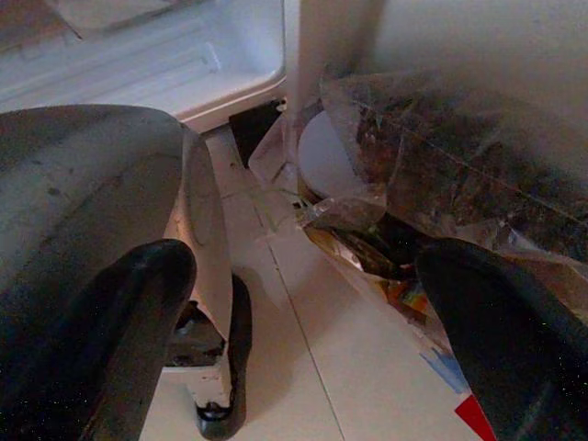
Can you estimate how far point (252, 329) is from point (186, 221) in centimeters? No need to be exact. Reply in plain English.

I get 37 cm.

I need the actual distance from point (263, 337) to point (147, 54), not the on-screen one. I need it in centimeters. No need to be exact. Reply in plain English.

They're about 37 cm apart.

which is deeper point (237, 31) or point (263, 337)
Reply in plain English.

That would be point (263, 337).

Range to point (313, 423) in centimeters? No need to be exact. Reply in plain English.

I'd say 49 cm.

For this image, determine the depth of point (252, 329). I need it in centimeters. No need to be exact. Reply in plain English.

Roughly 51 cm.

